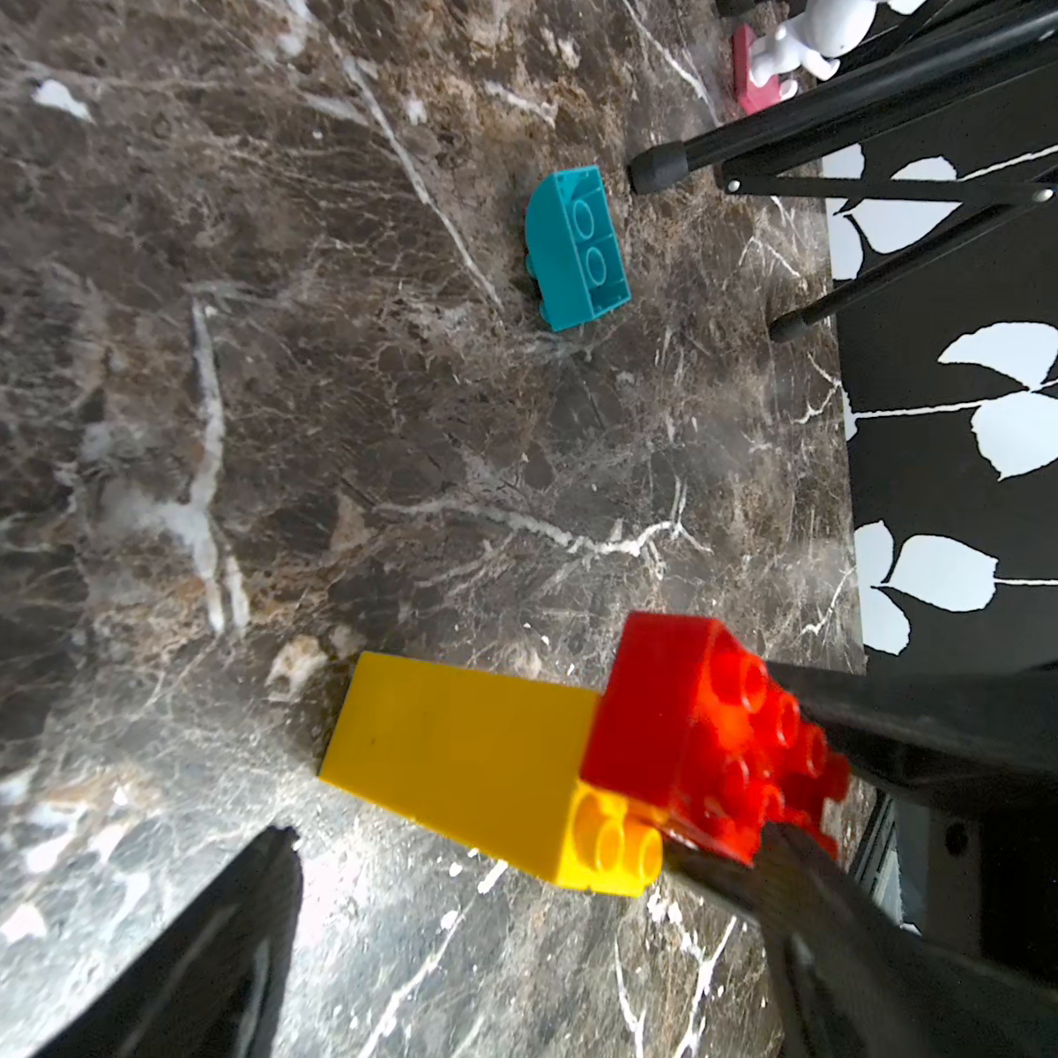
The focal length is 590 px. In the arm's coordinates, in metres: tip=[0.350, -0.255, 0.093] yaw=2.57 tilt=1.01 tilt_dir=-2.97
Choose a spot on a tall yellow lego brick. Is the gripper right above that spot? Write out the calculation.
Tall yellow lego brick: at (460, 747)
Going straight down, the gripper lands at: (281, 766)
Error right in the picture ≈ 0.014 m
Error up in the picture ≈ 0.008 m
Picture right, in the arm's axes = (cos(yaw), sin(yaw)) = (cos(2.57), sin(2.57)) = (-0.841, 0.541)
Picture up, in the arm's axes = (-sin(yaw), cos(yaw)) = (-0.541, -0.841)
Move = error right * picture right + error up * picture up = 0.014 * (-0.841, 0.541) + 0.008 * (-0.541, -0.841) = (-0.016, 0.001) m
Goal = tip + move = (0.350, -0.255) + (-0.016, 0.001) = (0.334, -0.254) m
Distance to move = sqrt((-0.016)^2 + 0.001^2) = 0.016 m
Lined up (within 0.02 m)? 0.016 < 0.02, so yes
